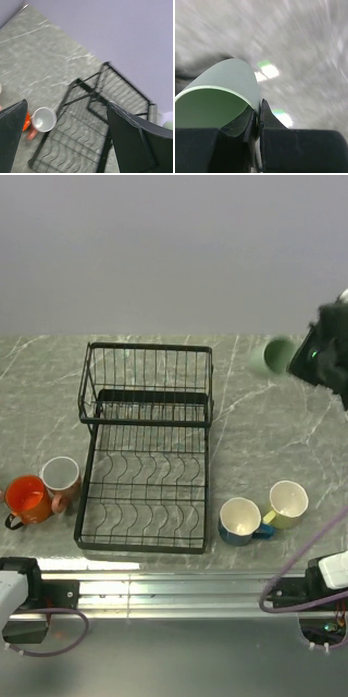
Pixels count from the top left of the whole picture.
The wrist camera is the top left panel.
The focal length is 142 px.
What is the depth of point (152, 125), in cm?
8.5
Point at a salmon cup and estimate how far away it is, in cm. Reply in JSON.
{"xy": [43, 119], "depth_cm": 51.8}
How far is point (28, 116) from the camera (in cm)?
45.9
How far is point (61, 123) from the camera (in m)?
0.607
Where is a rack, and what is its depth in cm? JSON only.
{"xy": [84, 87], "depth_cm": 72.5}
